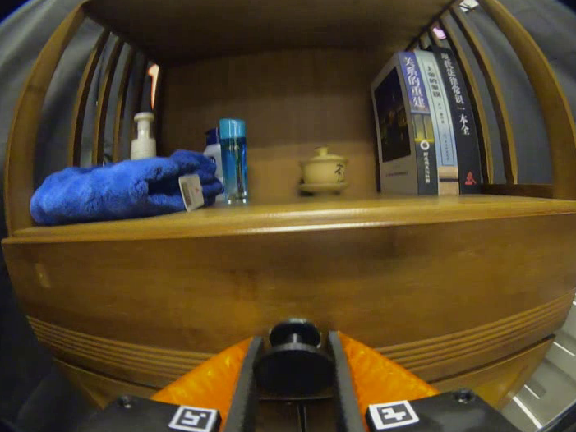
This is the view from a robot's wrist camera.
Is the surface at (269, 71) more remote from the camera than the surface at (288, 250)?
yes

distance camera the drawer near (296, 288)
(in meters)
0.143 m

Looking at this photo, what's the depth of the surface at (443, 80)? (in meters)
0.295 m

